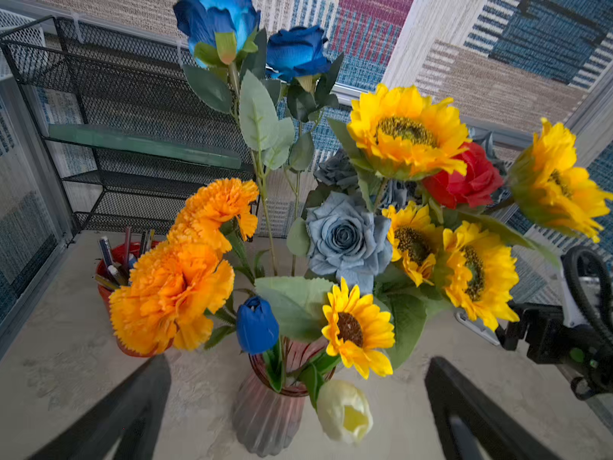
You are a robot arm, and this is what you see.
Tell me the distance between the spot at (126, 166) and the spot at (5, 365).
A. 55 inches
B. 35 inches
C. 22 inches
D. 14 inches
D.
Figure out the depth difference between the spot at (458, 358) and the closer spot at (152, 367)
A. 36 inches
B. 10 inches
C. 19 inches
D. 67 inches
C.
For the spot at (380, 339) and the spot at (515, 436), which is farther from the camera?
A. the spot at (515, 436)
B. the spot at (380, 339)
B.
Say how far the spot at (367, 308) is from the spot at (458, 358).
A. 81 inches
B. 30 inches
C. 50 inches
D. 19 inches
D.
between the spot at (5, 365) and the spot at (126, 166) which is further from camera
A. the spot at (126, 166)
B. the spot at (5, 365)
A.
